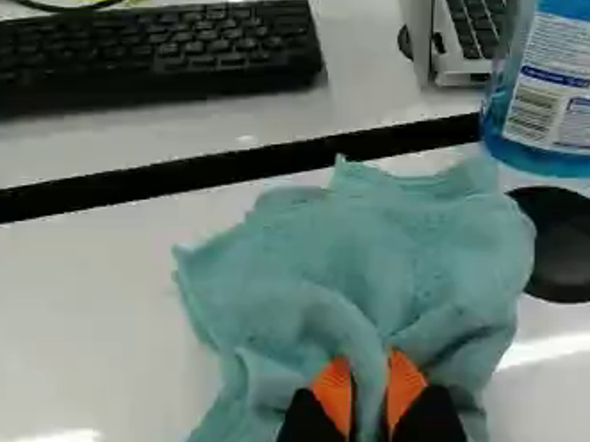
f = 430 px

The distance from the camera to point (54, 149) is 13.8 inches.
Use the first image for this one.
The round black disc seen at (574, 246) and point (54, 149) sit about 14.2 inches from each other.
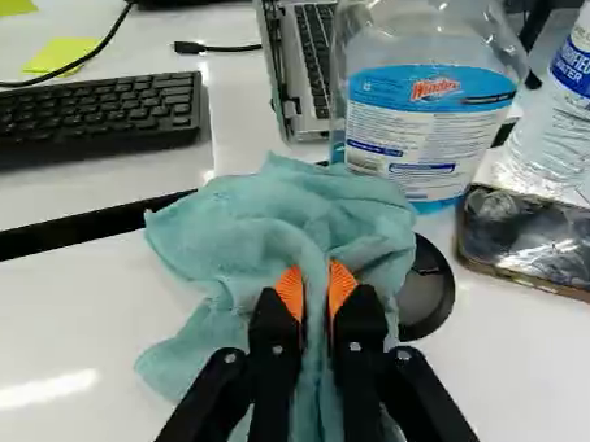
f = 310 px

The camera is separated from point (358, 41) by 6.5 inches.
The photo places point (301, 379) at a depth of 4.6 inches.
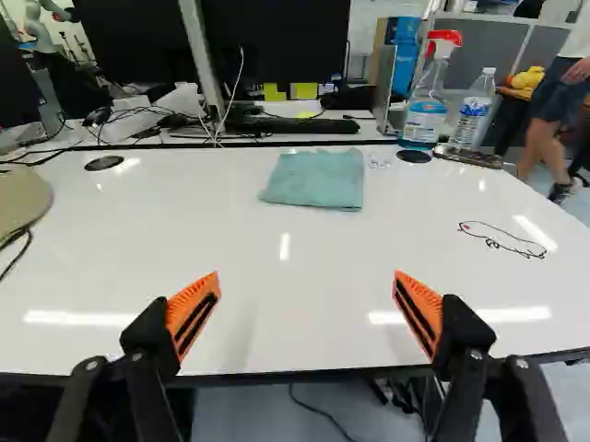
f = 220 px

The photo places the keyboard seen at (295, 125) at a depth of 29.0 inches.
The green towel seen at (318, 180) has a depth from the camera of 18.6 inches.
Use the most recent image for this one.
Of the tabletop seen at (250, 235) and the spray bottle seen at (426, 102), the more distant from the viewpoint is the spray bottle.
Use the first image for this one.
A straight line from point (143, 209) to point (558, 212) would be 10.6 inches long.
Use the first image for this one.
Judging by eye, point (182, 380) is 8.6 inches from the camera.
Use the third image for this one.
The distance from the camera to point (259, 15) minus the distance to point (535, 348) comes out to 14.5 inches.
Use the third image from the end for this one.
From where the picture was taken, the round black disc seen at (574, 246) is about 9.2 inches away.
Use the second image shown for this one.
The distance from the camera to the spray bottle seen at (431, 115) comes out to 6.8 inches.
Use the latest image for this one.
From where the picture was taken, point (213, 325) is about 9.2 inches away.
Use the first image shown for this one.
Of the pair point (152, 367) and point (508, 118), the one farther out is point (508, 118).
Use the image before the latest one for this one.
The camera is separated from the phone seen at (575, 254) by 8.1 inches.
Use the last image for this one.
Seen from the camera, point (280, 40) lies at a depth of 25.1 inches.
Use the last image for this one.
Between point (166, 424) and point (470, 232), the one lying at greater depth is point (470, 232).
